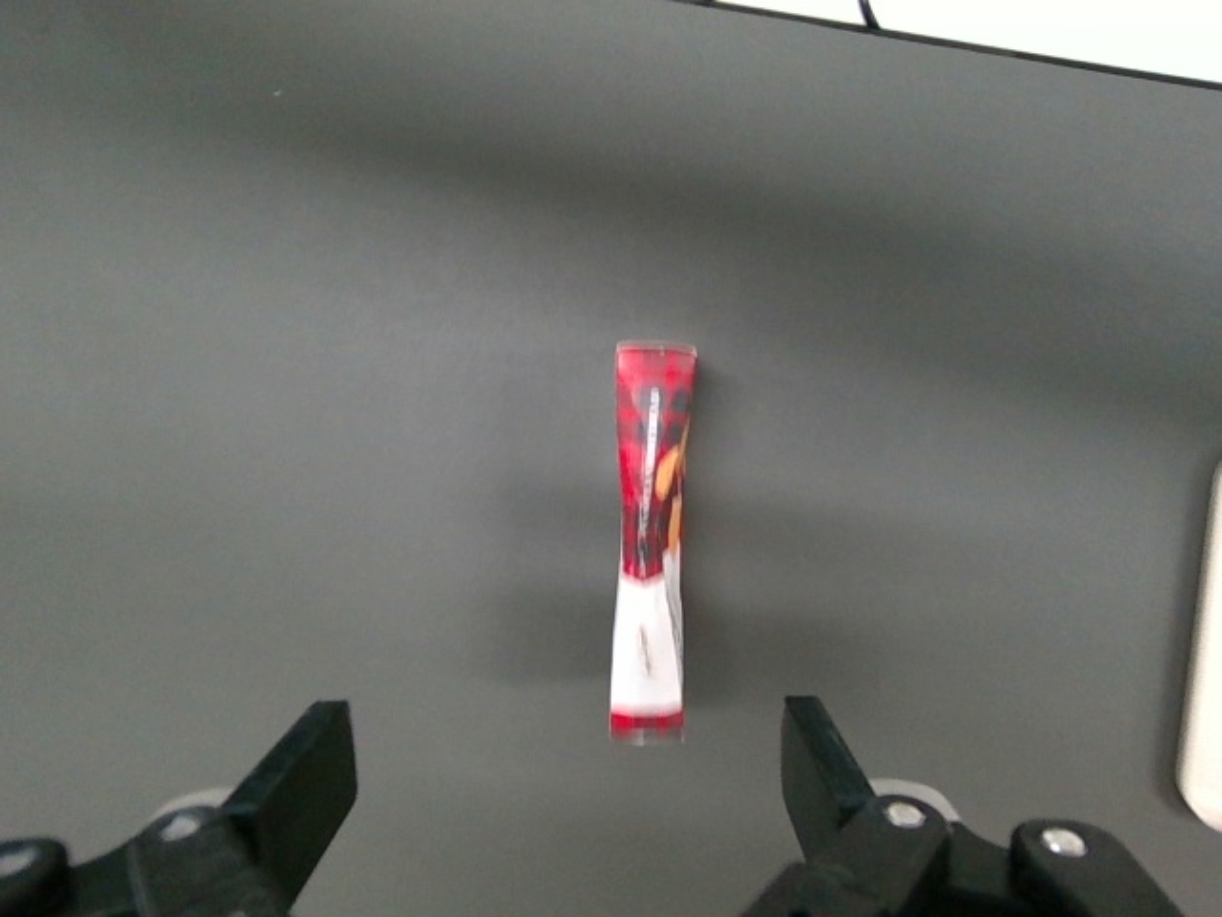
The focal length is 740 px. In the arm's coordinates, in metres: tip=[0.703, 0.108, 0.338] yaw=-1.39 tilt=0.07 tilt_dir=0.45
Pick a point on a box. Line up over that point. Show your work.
Box: pixel (650, 539)
Going straight down, the gripper lands at: (604, 498)
Gap right in the image ≈ 0.027 m
Gap up in the image ≈ -0.007 m
Image right, in the arm's axes = (cos(yaw), sin(yaw)) = (cos(-1.39), sin(-1.39)) = (0.180, -0.984)
Image up, in the arm's axes = (-sin(yaw), cos(yaw)) = (0.984, 0.180)
Move = gap right * image right + gap up * image up = 0.027 * (0.180, -0.984) + (-0.007) * (0.984, 0.180) = (-0.002, -0.028) m
Goal = tip + move = (0.703, 0.108) + (-0.002, -0.028) = (0.701, 0.080) m
Length of the move = sqrt((-0.002)^2 + (-0.028)^2) = 0.028 m
Lined up already (within 0.02 m)? 0.028 >= 0.02, so no
